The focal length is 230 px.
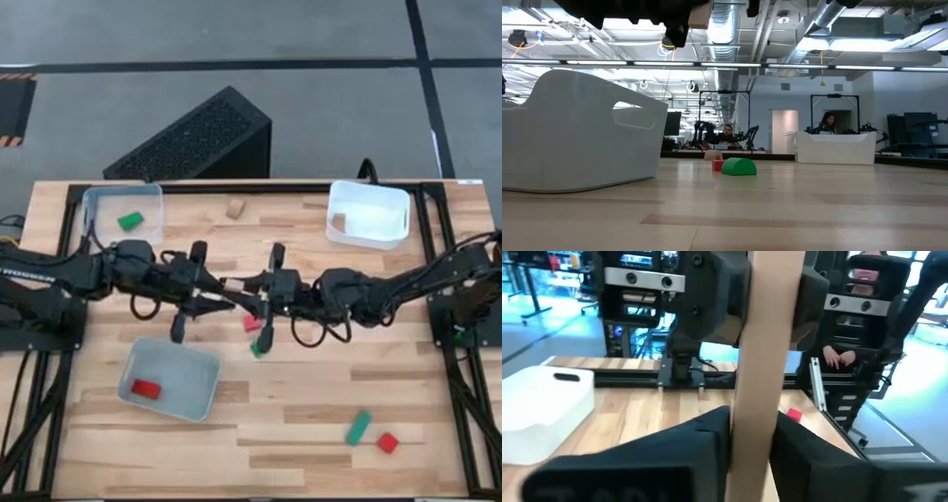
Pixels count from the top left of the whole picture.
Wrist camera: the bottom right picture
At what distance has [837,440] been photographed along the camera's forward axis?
504 millimetres

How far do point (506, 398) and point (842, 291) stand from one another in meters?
0.575

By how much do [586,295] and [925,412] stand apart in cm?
469.7

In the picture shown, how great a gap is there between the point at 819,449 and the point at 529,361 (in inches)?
116.74

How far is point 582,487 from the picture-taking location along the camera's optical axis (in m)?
0.036

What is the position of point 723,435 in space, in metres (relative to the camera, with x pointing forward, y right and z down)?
(0.079, -0.001, 0.020)

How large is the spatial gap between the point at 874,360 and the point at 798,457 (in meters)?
0.771

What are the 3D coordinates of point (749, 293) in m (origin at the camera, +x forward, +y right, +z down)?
(0.071, 0.007, -0.027)

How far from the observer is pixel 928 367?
12.223ft

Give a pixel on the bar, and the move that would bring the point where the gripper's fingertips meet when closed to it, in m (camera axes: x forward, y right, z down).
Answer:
(756, 348), offset (-0.032, 0.000, -0.029)

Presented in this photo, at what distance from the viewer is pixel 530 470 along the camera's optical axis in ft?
1.161

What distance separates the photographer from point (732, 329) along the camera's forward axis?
0.081 m

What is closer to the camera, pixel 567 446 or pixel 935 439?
pixel 567 446

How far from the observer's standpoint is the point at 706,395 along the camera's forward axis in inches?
23.97

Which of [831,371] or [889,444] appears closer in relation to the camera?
[831,371]

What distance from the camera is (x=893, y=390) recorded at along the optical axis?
279.6 centimetres

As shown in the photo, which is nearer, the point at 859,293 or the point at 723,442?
the point at 723,442

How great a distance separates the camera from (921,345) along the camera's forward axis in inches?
191.96
